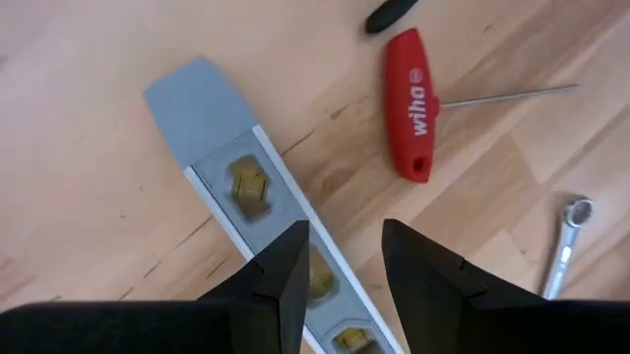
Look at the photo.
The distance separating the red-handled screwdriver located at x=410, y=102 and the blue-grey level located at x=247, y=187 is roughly 89mm.
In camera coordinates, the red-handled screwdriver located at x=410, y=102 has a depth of 156mm.
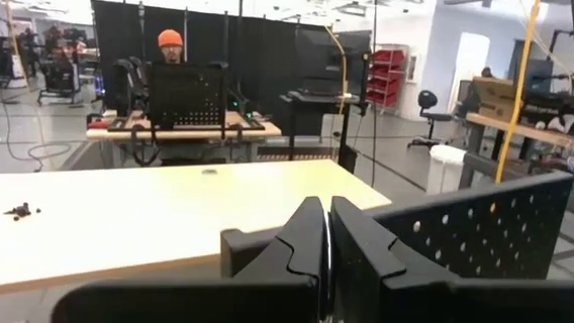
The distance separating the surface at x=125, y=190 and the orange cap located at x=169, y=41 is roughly 1974mm.
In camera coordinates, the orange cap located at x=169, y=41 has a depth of 2805mm.
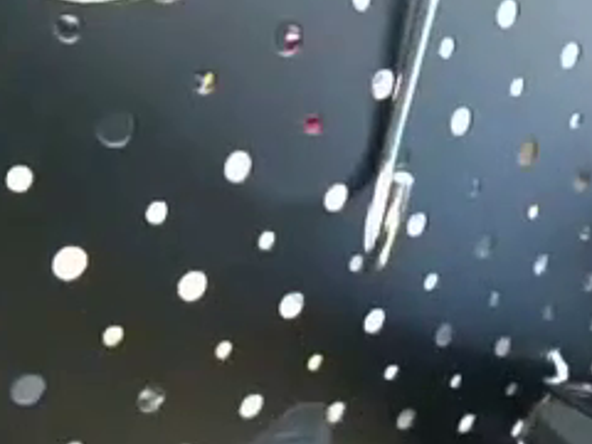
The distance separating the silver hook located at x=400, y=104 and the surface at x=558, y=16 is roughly 49mm.
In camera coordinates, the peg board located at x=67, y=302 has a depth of 149mm.
